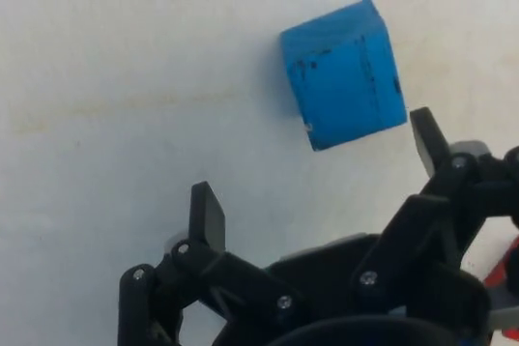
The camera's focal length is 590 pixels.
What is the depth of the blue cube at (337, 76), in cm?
26.7
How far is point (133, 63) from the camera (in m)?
0.330
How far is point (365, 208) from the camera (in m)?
0.380
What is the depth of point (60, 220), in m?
0.391
